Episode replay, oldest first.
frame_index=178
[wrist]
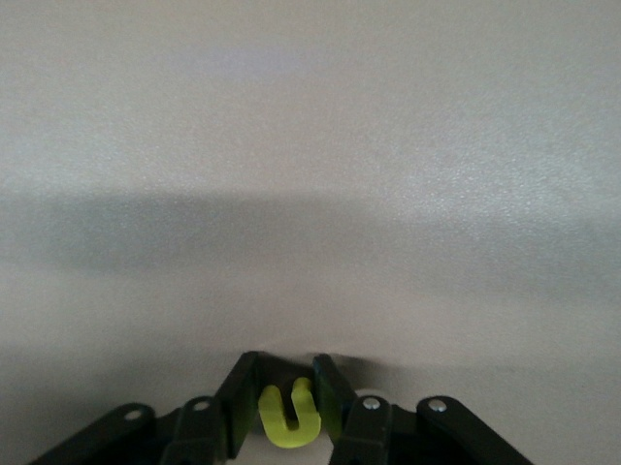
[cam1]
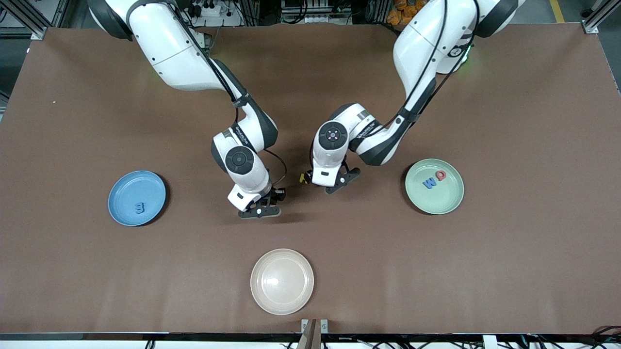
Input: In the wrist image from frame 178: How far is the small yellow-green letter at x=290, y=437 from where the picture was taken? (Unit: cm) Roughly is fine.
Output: 15 cm.
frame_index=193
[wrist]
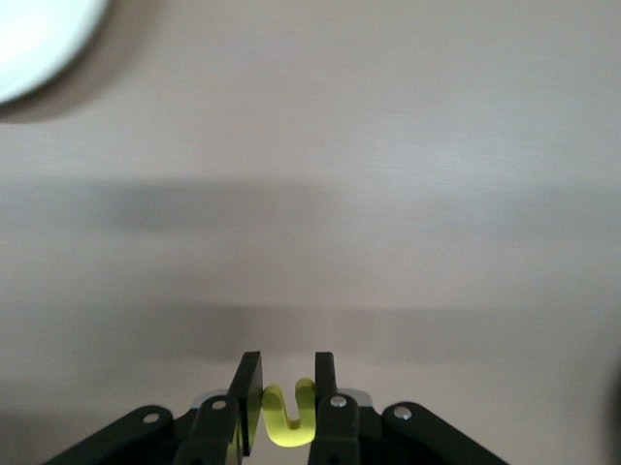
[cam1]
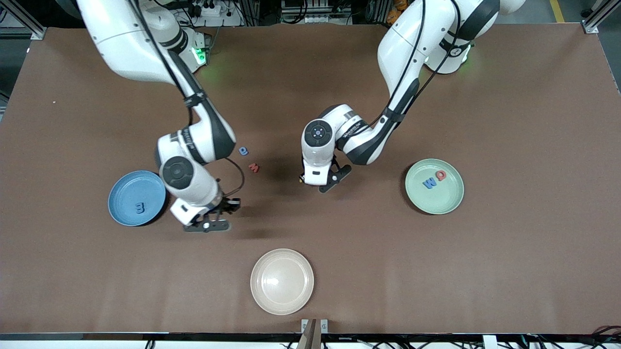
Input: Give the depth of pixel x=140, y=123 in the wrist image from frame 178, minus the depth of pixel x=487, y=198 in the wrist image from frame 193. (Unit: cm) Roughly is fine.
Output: -8 cm.
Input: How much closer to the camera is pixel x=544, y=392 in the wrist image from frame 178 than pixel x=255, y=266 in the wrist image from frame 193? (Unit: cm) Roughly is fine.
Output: 8 cm.
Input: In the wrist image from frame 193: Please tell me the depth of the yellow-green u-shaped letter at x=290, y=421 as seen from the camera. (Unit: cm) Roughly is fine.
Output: 15 cm.
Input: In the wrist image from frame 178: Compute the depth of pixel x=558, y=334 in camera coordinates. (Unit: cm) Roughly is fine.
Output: 15 cm.
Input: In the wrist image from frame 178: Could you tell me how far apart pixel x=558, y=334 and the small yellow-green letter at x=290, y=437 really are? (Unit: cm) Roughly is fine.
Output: 11 cm.
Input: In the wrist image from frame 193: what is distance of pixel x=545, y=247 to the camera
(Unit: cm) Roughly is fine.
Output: 23 cm.
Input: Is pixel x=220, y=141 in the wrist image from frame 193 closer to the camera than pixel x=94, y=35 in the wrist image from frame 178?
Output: No.
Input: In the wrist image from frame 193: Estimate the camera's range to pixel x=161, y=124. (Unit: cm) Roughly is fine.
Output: 22 cm.
